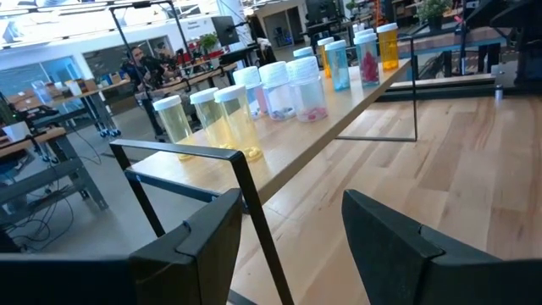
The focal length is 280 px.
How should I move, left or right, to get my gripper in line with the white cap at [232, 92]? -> Left
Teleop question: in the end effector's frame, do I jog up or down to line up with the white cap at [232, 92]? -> Up
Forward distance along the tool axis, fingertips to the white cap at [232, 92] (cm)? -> 13.4 centimeters
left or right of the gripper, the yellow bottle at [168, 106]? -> Left
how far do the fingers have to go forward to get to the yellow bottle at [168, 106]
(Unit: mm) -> 174 millimeters
